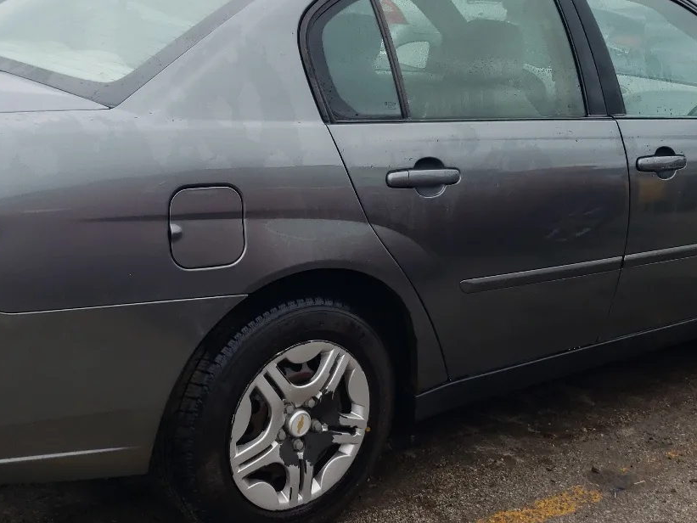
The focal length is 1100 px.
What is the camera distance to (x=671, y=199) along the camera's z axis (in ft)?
11.6

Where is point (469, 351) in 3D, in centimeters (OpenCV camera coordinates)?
(34, 26, 315)

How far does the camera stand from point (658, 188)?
3.49 m

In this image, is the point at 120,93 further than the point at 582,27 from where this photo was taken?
No

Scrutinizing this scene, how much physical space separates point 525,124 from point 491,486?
108cm

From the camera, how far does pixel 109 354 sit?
2.40 meters

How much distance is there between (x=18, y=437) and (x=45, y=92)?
80 cm

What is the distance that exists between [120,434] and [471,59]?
1477 mm

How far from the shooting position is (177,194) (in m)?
2.43

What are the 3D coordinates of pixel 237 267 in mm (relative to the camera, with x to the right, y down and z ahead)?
(-256, 12, 2516)

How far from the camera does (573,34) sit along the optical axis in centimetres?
344

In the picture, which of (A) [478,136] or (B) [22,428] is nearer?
(B) [22,428]

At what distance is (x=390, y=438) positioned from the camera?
3.52 m

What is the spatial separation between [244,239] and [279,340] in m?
0.28

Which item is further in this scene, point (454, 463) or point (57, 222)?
point (454, 463)

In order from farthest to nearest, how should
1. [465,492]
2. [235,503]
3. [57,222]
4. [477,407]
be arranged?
[477,407] > [465,492] > [235,503] > [57,222]

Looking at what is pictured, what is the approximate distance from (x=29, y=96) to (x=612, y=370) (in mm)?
2696

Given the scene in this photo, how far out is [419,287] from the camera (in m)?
2.91

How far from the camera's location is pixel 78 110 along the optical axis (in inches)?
96.0

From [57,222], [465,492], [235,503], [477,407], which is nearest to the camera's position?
[57,222]

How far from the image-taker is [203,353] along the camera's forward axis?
2.56m

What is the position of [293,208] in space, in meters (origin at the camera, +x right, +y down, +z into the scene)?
(-0.13, -0.13, 2.61)

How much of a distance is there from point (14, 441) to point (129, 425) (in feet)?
0.85
